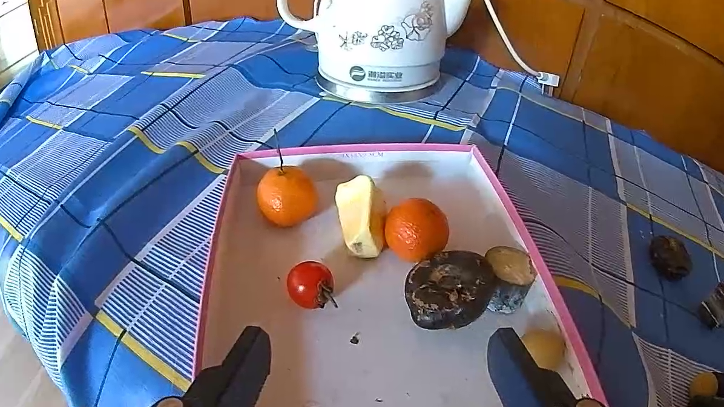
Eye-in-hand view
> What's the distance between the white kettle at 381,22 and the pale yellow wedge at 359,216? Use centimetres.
23.1 cm
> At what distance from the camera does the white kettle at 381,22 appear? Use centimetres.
33.1 cm
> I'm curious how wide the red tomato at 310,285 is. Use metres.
0.026 m
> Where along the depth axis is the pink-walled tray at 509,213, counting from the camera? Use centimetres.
23.7 cm
